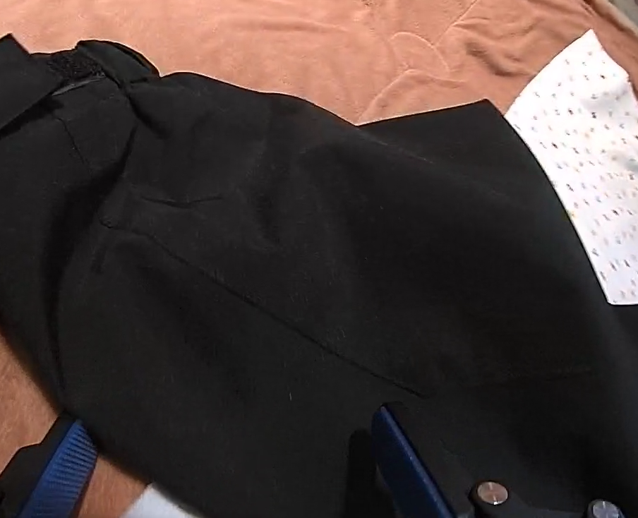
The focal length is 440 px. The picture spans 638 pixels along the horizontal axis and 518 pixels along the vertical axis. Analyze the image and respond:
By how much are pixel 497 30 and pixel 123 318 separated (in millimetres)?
413

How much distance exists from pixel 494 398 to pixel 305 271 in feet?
0.27

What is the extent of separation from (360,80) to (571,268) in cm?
16.9

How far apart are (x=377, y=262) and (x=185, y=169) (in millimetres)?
71

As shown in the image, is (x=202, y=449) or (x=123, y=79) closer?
(x=202, y=449)

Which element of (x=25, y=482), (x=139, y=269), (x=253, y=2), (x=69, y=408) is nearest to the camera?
(x=25, y=482)

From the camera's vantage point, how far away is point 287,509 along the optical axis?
0.10 meters

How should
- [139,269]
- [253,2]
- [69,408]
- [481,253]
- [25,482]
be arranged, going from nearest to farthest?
1. [25,482]
2. [69,408]
3. [139,269]
4. [481,253]
5. [253,2]

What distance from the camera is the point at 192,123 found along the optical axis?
0.15 meters

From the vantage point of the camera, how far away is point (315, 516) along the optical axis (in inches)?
4.21

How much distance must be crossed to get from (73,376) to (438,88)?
288 mm

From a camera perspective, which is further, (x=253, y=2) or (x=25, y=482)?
(x=253, y=2)

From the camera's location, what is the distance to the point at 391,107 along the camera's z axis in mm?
247

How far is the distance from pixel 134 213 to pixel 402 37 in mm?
274

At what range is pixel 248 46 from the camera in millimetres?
227

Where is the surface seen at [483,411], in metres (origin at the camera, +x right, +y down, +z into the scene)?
(0.061, 0.052, 0.141)

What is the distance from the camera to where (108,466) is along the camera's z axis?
0.311 ft

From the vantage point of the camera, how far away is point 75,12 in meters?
0.19

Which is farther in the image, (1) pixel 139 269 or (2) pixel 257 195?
(2) pixel 257 195

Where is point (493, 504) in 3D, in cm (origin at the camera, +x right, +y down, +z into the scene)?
(3.7, 4.6, 7.1)

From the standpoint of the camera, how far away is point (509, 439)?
0.14 m

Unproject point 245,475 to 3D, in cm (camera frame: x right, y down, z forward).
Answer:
(-1.8, 5.8, 10.6)

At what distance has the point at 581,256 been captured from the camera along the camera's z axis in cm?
14.0
